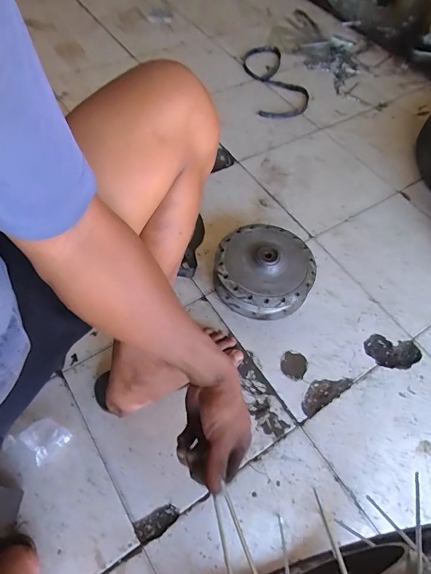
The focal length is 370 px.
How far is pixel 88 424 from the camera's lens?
606 mm

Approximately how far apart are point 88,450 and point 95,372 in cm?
12.8

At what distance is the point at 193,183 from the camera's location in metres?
0.433

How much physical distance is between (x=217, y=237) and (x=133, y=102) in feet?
1.515

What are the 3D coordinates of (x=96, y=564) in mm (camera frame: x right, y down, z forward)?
(-165, 386, 510)

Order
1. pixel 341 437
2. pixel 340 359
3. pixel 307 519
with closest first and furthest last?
pixel 307 519
pixel 341 437
pixel 340 359

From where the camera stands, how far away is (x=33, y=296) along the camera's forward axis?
1.236 ft

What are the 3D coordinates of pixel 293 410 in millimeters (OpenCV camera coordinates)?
(136, 216, 638)

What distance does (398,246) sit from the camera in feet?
2.772

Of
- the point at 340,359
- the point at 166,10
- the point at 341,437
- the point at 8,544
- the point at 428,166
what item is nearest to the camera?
the point at 8,544

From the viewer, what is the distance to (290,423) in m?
0.626

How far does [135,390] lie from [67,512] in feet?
0.672

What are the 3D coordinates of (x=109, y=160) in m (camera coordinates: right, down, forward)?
(-0.107, -0.127, 0.368)

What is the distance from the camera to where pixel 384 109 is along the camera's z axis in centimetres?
113.8

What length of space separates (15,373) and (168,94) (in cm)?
31.4

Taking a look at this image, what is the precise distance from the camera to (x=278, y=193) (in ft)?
2.982

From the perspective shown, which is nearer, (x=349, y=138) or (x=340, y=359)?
(x=340, y=359)

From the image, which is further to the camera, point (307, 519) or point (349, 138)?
point (349, 138)

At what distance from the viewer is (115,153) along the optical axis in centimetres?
37.0

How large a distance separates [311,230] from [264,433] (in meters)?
0.472

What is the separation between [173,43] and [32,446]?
4.361ft

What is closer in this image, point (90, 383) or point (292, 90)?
point (90, 383)

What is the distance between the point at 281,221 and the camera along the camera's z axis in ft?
2.853
